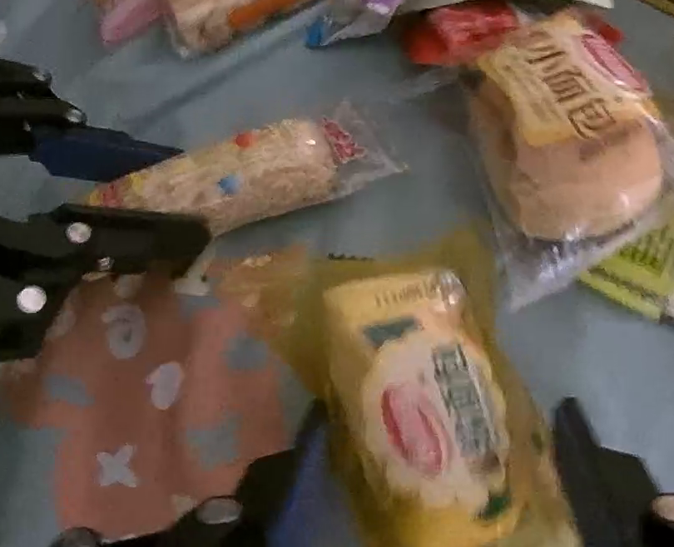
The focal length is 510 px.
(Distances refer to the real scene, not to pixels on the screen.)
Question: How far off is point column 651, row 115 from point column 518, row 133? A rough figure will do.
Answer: 4 cm

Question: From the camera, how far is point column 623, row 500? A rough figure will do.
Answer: 7 cm

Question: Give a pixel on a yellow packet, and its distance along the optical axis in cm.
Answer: column 438, row 413, 10 cm

